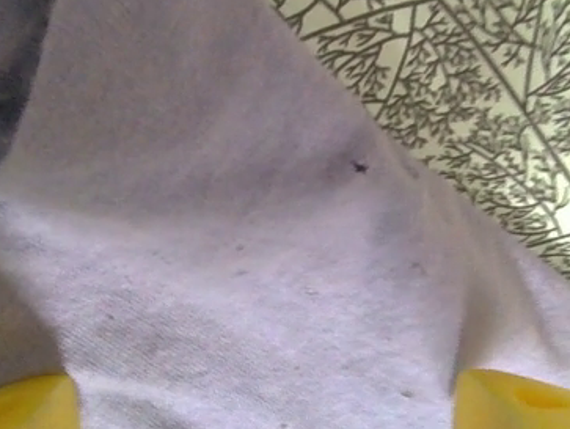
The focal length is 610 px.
Give me the range from the camera to the surface at (459, 285). (in millimeters) Roughly is fine. Digits only.
105
Say whether the surface at (542, 27) is located less than 64 millimetres from the camera that shot this.
no
Estimate the true distance between the surface at (478, 374) and the surface at (542, 27). (in millimeters) Roughly is fine. Digits only.
54
Can you measure the surface at (459, 285) to the surface at (398, 24)? (in millimeters) Roughly is fine. Digits only.
45
distance camera the surface at (193, 102)
(in millimeters) Roughly is fine. Digits only.
73
please estimate depth for the surface at (398, 24)
(in millimeters) Roughly is fine. Digits only.
88
From this vantage point, how far off is the surface at (226, 13)? (in millimeters) Roughly is fine. Digits only.
72
